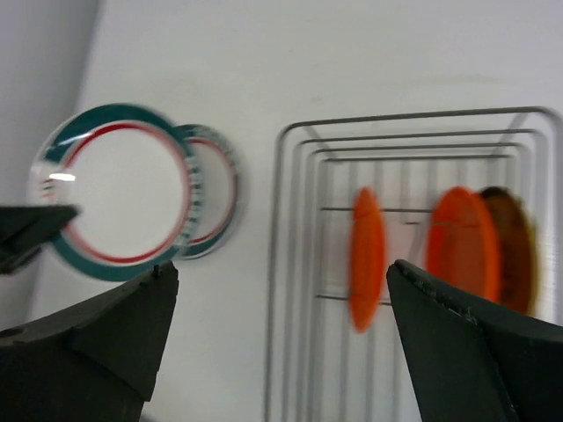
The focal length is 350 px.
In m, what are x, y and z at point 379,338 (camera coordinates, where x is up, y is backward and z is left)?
(-0.146, -0.410, -0.115)

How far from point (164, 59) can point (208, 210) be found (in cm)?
27.5

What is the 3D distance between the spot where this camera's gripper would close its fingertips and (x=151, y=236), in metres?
0.244

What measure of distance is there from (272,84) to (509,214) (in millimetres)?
345

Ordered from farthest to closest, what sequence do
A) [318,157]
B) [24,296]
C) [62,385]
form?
[24,296] > [318,157] > [62,385]

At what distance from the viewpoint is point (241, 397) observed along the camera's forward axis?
19.12 inches

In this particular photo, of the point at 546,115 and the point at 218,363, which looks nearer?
the point at 546,115

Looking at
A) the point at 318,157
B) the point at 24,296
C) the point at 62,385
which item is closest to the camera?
the point at 62,385

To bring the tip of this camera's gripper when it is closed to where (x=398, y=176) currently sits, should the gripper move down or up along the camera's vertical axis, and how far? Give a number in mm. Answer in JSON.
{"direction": "up", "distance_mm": 71}

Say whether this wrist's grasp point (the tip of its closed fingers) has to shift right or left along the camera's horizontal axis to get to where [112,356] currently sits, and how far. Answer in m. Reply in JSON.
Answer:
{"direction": "left", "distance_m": 0.043}

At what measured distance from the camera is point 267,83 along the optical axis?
0.491 meters

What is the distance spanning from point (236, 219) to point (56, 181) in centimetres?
22.1

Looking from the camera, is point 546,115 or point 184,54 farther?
point 184,54

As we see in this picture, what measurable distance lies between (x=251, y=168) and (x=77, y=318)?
0.417 metres

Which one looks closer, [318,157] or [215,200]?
[318,157]

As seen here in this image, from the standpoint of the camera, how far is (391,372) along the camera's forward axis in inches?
15.89

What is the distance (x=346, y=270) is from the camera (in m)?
0.431

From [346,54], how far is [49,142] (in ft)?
1.193

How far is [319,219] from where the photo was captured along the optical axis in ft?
1.471

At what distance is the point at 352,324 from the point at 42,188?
0.384m

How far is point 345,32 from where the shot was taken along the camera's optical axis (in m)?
0.448

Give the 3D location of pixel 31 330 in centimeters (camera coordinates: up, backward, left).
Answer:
(-2.6, -7.8, 5.7)

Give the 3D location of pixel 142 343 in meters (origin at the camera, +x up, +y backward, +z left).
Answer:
(-0.041, -0.112, 0.045)

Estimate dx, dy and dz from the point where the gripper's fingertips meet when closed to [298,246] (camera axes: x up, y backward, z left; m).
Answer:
(-0.017, -0.310, -0.023)

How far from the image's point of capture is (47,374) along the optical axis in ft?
0.221

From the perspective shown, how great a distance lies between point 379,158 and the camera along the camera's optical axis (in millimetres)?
419

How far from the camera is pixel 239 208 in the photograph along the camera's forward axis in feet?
1.619
